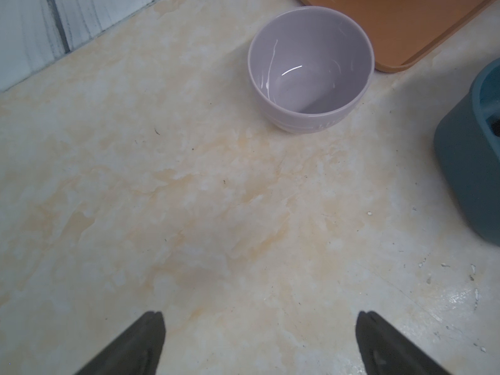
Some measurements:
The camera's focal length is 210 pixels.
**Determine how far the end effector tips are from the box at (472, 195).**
~9.1 inches

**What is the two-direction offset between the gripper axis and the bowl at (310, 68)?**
2.4 inches right, then 4.1 inches up

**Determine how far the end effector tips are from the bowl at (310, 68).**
~9.2 inches

